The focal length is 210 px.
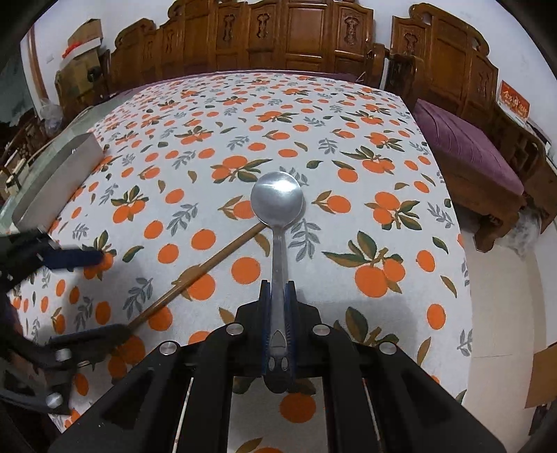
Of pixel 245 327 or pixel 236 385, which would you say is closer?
pixel 245 327

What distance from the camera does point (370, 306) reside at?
13.3 cm

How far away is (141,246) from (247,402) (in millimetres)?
152

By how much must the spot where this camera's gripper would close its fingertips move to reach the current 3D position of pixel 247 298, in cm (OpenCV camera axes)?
(-2.1, 0.6, 1.0)

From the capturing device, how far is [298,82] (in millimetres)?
415

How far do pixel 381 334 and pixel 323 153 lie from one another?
19.6cm

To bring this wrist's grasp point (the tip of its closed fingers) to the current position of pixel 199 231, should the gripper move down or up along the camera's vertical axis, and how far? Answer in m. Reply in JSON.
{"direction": "up", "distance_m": 0.040}

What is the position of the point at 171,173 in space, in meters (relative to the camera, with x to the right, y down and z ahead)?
(-0.122, -0.071, 0.220)

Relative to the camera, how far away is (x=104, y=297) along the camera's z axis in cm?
13.5

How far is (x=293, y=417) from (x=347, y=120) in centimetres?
36.3

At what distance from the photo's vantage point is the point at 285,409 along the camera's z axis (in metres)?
0.097

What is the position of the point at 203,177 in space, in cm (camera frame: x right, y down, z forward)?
(-7.8, -6.1, 21.2)

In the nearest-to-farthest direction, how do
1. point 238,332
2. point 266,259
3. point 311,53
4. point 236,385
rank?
1. point 238,332
2. point 236,385
3. point 266,259
4. point 311,53

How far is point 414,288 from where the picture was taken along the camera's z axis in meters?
0.138

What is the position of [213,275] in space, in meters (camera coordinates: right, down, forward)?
(-0.046, 0.029, 0.149)

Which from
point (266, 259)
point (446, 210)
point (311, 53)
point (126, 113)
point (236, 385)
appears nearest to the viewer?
point (236, 385)

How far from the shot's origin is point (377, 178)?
0.208 metres

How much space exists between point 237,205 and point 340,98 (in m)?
0.338

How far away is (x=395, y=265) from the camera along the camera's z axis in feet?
0.492

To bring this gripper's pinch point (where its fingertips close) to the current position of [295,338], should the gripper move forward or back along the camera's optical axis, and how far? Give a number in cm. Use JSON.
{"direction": "back", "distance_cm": 5.3}

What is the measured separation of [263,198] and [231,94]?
0.341 meters

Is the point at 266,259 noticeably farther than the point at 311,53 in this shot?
No

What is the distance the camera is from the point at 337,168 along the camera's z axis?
0.707 ft

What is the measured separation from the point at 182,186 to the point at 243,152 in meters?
0.080

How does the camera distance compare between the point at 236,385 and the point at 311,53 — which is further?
the point at 311,53

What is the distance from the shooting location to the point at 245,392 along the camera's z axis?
0.340 ft

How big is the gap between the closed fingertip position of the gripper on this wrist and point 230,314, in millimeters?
36
